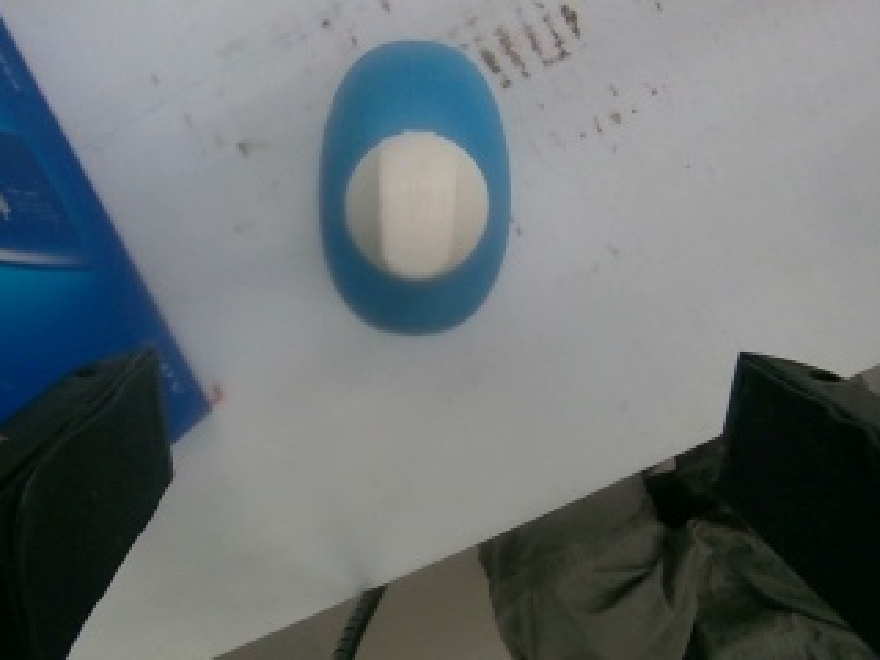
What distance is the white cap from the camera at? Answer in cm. 12.6 cm
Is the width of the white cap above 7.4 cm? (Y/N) N
